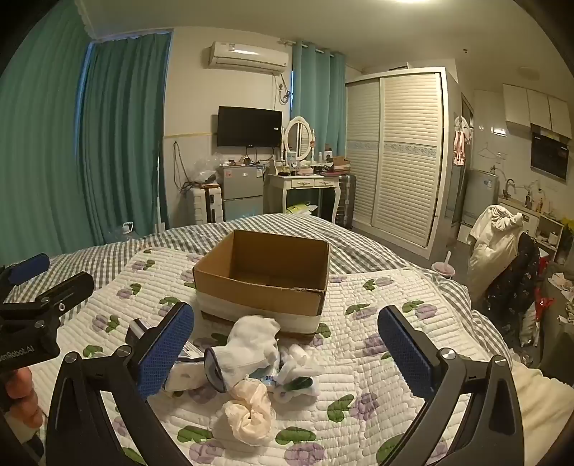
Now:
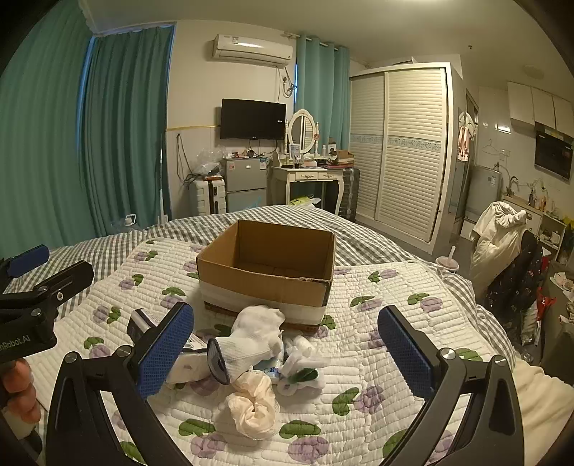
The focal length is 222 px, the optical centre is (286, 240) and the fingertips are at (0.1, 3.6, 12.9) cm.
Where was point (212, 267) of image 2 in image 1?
[209, 278]
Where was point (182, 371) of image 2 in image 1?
[180, 379]
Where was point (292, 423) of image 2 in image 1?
[289, 429]
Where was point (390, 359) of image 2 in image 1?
[385, 366]
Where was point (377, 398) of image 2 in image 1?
[371, 405]
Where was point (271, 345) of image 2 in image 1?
[267, 353]
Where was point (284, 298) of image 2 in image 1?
[279, 307]
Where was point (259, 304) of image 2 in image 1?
[255, 314]
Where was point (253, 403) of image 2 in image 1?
[249, 410]
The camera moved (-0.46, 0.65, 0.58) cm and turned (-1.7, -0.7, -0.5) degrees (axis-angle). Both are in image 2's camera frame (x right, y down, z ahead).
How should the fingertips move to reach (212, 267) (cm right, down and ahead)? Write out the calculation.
In image 1: (209, 278)
Lens distortion: small
Without the rotation = (209, 278) rotated by (1.7, 0.7, 0.5) degrees = (212, 270)
Disparity in y = 270 - 267 = 3 px, too small to triangulate
Estimated depth ≈ 32.8 cm
Right of the camera ≈ -11.4 cm
Down from the camera ≈ 4.2 cm
Offset = (right, down, depth) - fingertips = (-11.4, 4.2, 32.8) - (0.1, 3.6, 12.9) = (-11.5, 0.6, 19.9) cm
Is that point where the fingertips would close? no
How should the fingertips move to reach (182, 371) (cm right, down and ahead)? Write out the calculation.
In image 1: (180, 379)
Lens distortion: too large to triangulate
Estimated depth ≈ 20.1 cm
Right of the camera ≈ -11.9 cm
Down from the camera ≈ 15.0 cm
Offset = (right, down, depth) - fingertips = (-11.9, 15.0, 20.1) - (0.1, 3.6, 12.9) = (-12.0, 11.4, 7.2) cm
Is that point where the fingertips would close? no
